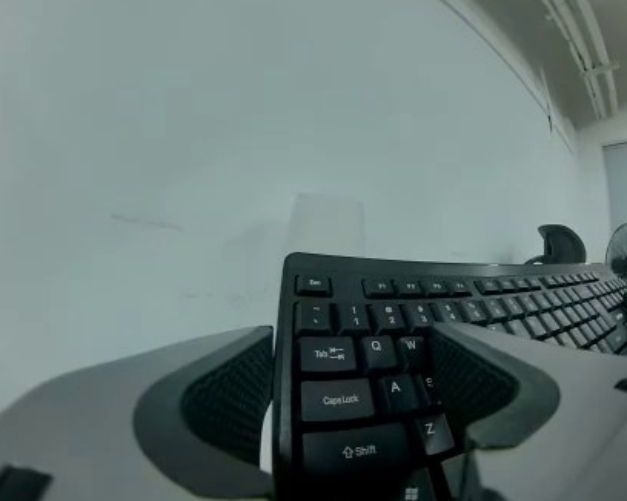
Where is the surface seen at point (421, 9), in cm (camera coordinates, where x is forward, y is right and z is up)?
(53.5, 37.4, 92.6)

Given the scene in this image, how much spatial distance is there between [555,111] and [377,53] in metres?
2.238

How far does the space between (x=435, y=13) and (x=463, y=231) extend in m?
0.932

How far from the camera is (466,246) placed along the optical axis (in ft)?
2.153

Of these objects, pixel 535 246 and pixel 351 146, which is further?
pixel 535 246

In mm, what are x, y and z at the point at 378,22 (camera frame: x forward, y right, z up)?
(481, 166, 694)

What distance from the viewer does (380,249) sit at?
0.537 metres

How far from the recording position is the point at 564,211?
113.7cm

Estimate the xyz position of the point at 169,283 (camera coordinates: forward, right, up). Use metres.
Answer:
(0.400, -0.256, -0.063)

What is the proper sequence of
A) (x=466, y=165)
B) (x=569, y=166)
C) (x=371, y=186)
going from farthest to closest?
(x=569, y=166), (x=466, y=165), (x=371, y=186)

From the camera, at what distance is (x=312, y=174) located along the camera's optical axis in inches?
18.44

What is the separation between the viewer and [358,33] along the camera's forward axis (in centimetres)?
46.5

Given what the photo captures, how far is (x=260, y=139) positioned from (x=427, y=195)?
0.461 metres

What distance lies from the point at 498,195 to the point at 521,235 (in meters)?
0.299

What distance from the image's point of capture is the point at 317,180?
473 mm

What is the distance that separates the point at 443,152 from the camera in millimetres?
596

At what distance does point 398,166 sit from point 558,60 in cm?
311.7

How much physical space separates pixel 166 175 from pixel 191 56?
9.91 inches

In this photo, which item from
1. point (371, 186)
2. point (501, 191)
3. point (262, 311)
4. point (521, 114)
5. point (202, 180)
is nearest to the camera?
point (202, 180)

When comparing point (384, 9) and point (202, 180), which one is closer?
point (202, 180)

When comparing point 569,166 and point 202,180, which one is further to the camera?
point 569,166

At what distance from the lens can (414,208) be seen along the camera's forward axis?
1.860 feet

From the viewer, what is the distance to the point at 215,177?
0.410 metres
